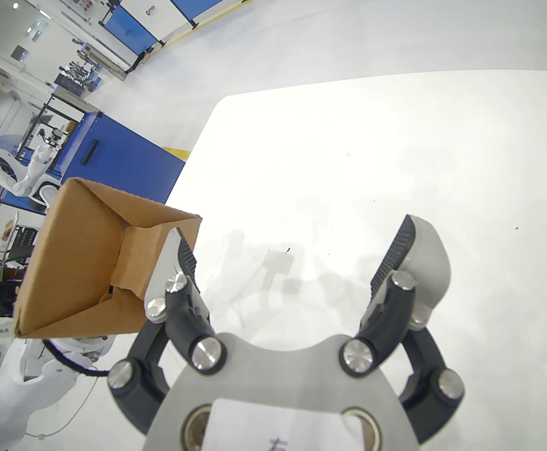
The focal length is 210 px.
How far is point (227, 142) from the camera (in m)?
0.580
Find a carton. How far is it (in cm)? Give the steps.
Pixel: (85, 257)
Edge pixels: (84, 337), (131, 194)
Size in pixels = √((131 - 84)² + (337 - 194)²) = 151 px
True size ≈ 8.6 cm
Depth = focal length · true size / size in pixels = 210 · 8.6 / 151 = 12.0 cm
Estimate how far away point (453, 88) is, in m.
0.322
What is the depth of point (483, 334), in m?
0.218
